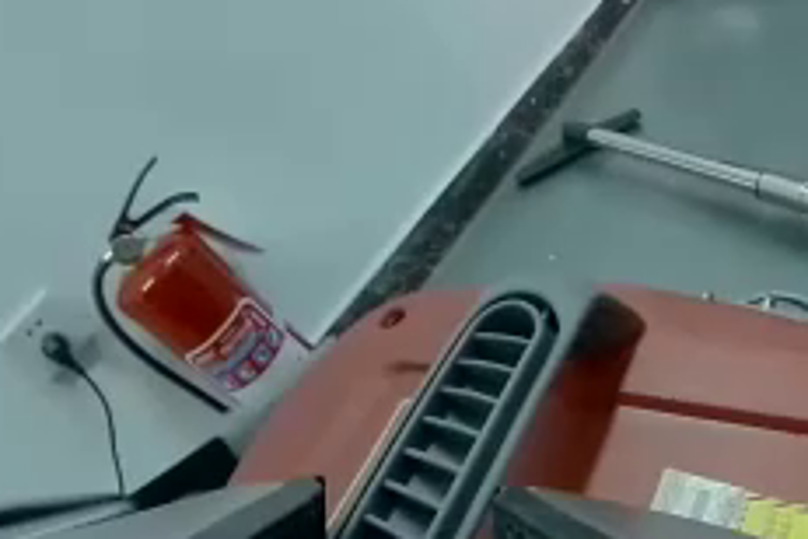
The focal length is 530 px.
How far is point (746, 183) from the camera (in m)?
0.599
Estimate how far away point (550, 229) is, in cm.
85.2
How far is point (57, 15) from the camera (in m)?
0.555
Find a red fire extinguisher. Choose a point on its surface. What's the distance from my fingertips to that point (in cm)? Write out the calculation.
Where the fingertips would meet: pixel (370, 469), depth ~ 10.7 cm
Red fire extinguisher: pixel (180, 292), depth ~ 55.3 cm
Forward = object depth - fingertip depth = 55.3 - 10.7 = 44.6 cm
Right of the fingertips ~ -23.8 cm
Down from the fingertips ~ 2.6 cm
Total distance = sqrt(forward**2 + right**2 + down**2) = sqrt(44.6**2 + (-23.8)**2 + 2.6**2) = 50.6 cm
